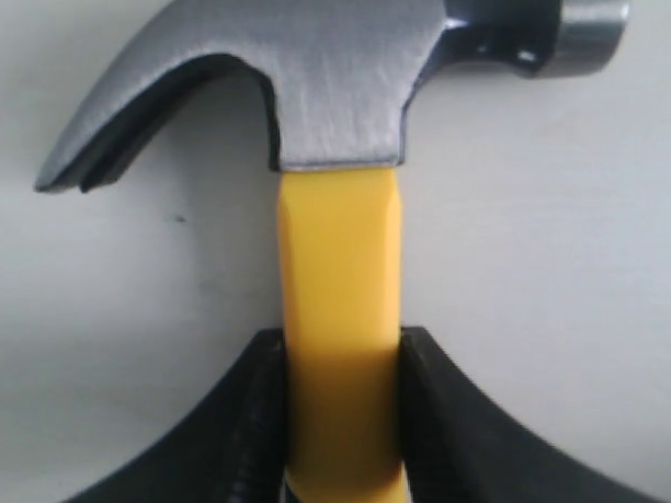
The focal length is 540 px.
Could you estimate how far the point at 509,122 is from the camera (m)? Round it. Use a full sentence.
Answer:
In this image, the depth of the point at 509,122 is roughly 0.13 meters.
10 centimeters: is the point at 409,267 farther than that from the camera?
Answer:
yes
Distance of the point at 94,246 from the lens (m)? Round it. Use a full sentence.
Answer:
The camera sees the point at 94,246 at a depth of 0.13 meters.
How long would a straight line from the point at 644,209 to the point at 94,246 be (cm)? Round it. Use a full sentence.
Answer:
The segment joining the point at 644,209 and the point at 94,246 has a length of 13 centimeters.
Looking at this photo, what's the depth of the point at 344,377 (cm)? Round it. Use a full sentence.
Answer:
From where the picture was taken, the point at 344,377 is about 10 centimeters away.
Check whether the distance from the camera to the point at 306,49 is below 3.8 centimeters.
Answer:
no
